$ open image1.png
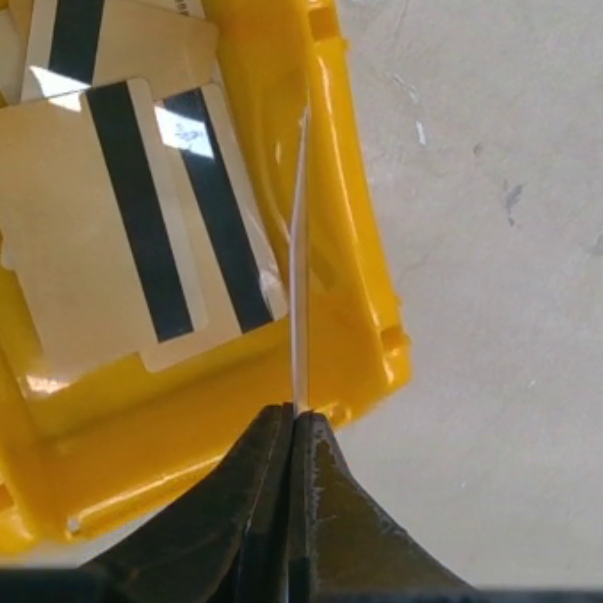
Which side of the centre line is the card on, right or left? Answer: left
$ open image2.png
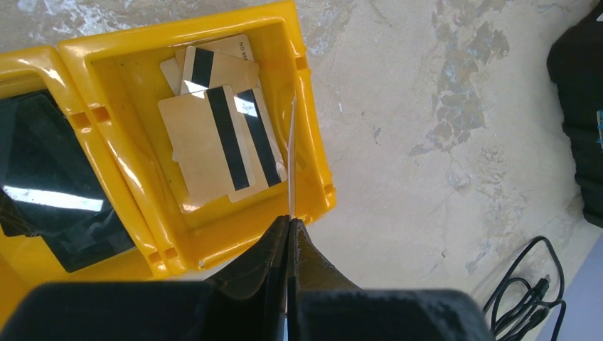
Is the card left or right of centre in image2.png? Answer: left
